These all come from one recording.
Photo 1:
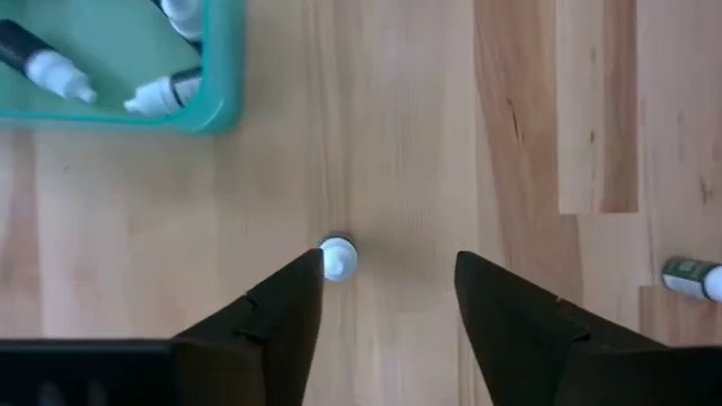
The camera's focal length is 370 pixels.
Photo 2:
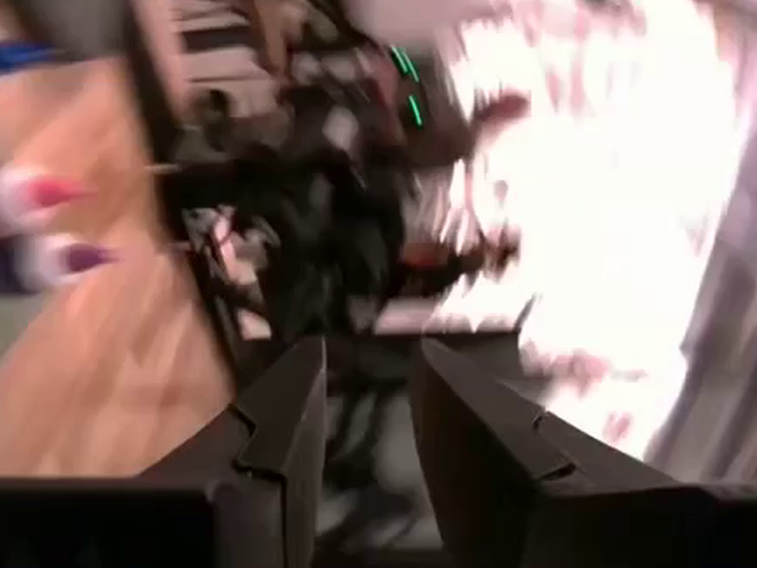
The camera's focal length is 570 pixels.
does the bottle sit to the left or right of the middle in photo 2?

Left

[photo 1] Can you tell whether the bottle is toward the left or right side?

Left

